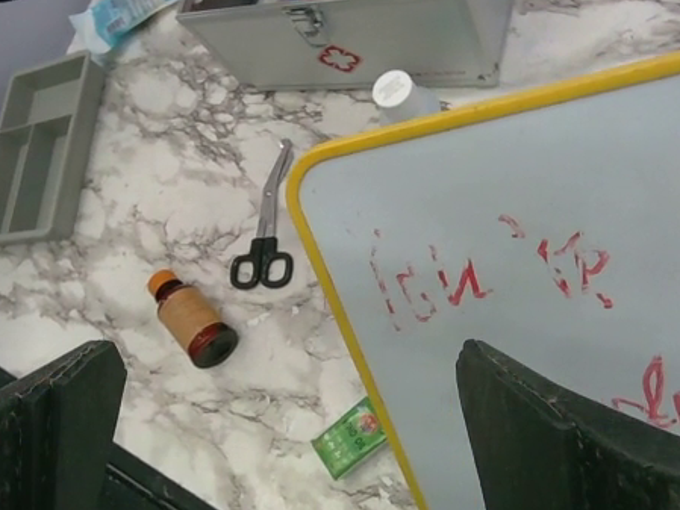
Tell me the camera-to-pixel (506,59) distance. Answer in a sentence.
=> Relative to the camera, pixel (506,59) sits at a depth of 19.7 in.
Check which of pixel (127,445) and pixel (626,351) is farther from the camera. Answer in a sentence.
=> In terms of distance to the camera, between pixel (127,445) and pixel (626,351) the larger belongs to pixel (127,445).
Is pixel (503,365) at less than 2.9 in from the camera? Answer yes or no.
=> no
